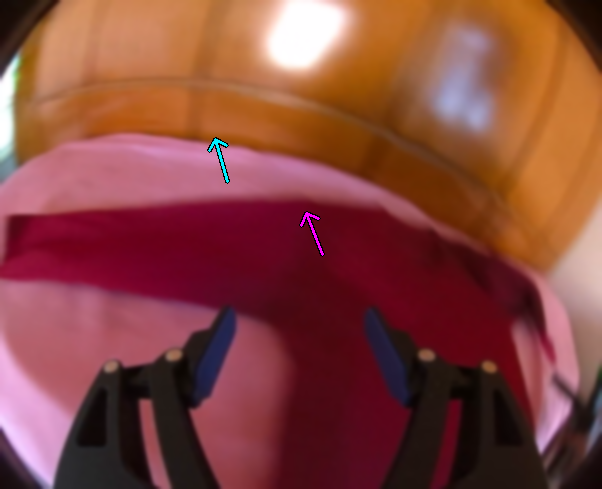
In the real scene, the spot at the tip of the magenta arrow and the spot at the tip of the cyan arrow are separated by 31 cm, point to point.
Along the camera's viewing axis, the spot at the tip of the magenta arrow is 31 cm out.
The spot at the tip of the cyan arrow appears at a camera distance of 45 cm.
